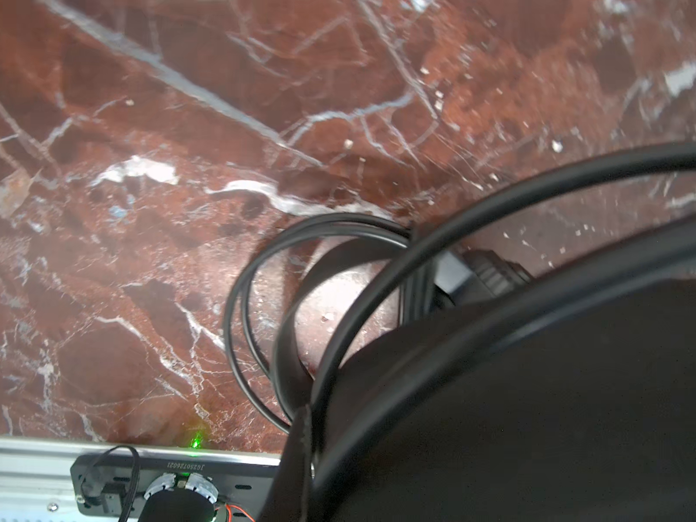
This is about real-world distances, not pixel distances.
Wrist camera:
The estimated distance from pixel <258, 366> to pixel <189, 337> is 6.0 cm.
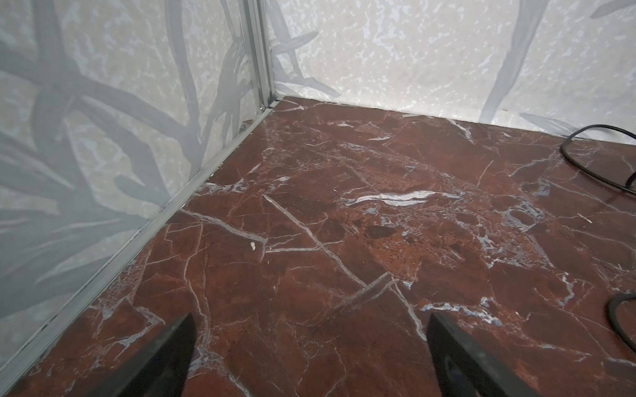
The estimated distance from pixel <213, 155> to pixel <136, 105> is 14.0 cm.
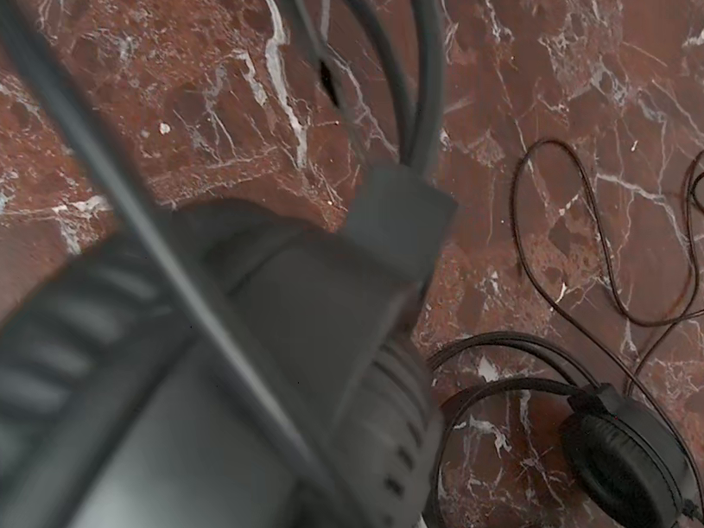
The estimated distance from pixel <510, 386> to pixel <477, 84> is 23.2 cm.
